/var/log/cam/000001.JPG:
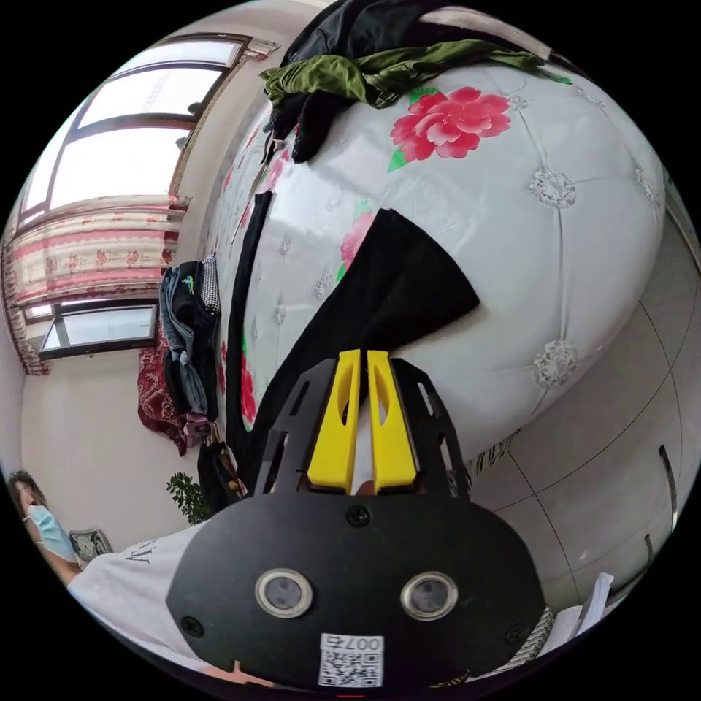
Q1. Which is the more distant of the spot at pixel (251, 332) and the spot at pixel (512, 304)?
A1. Probably the spot at pixel (251, 332).

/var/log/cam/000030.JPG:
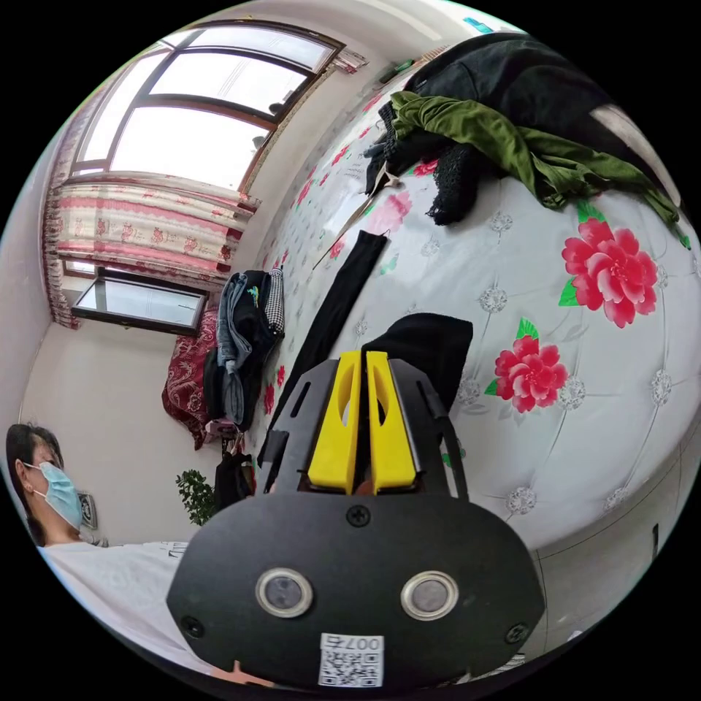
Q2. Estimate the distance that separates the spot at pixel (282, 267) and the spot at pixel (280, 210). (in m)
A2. The distance is about 0.920 m.

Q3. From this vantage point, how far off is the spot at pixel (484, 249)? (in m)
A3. Roughly 0.247 m.

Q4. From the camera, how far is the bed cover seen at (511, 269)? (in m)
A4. Depth: 0.215 m.

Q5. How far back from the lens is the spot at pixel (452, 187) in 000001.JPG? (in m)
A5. 0.135 m or so.

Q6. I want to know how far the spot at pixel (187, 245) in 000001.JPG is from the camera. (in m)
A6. Roughly 1.429 m from the viewpoint.

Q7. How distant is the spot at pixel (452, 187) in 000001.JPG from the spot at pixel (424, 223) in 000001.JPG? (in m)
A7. The distance is about 0.046 m.

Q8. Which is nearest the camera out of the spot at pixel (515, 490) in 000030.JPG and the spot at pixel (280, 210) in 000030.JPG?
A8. Should be the spot at pixel (515, 490) in 000030.JPG.

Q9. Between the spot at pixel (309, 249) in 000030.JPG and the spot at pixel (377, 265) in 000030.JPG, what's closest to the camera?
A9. That's the spot at pixel (377, 265) in 000030.JPG.

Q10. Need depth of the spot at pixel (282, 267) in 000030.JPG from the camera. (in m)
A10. Roughly 1.104 m.

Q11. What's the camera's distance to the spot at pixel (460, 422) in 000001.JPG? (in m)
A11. Somewhere near 0.159 m.

